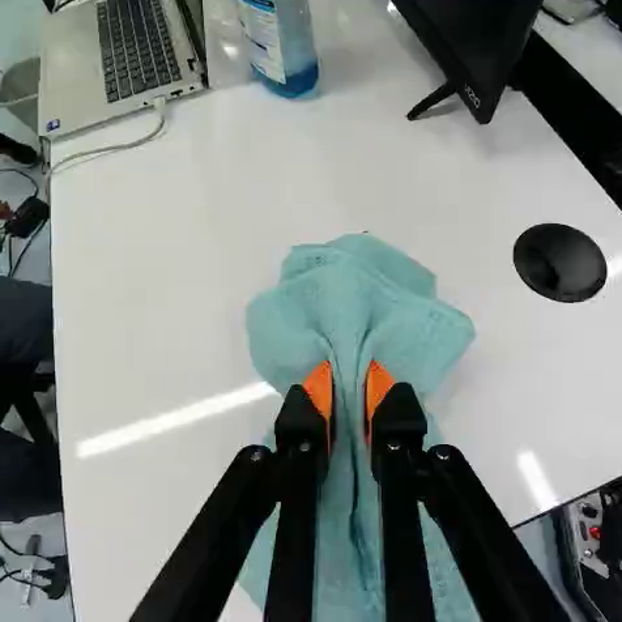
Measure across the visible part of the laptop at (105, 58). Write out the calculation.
True span ≈ 22.3 cm
Edge pixels: (40, 76), (190, 36)
Span in pixels = √((190 - 40)² + (76 - 36)²) = 155 px
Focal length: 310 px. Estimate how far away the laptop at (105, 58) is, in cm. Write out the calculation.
Depth = focal length × true span / span in pixels = 310 × 22.3 / 155 = 44.6 cm
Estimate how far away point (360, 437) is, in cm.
15.5
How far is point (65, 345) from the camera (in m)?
0.295
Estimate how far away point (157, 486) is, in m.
0.250
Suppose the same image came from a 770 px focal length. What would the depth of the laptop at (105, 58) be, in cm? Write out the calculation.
Depth = focal length × true span / span in pixels = 770 × 22.3 / 155 = 110.8 cm
